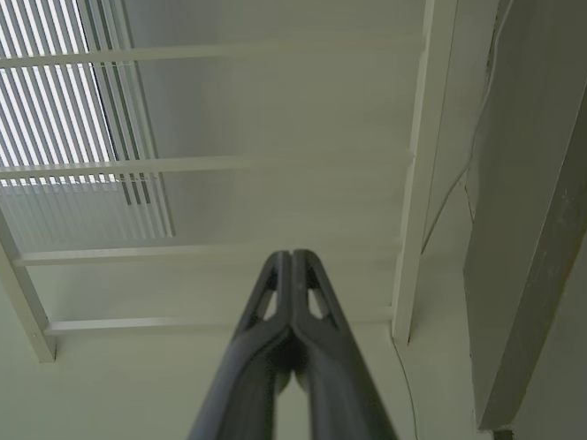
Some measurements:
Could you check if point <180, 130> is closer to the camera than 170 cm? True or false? true
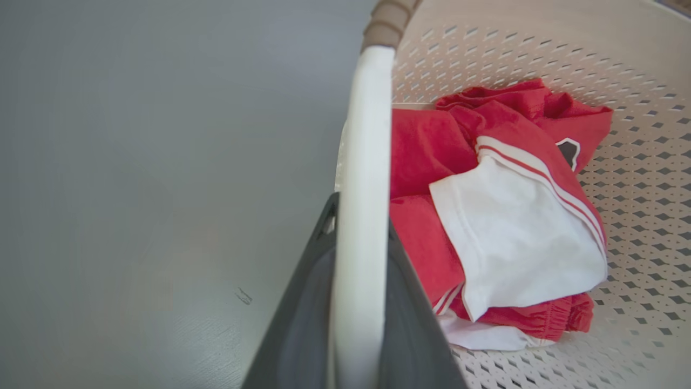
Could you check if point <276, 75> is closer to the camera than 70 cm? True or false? true
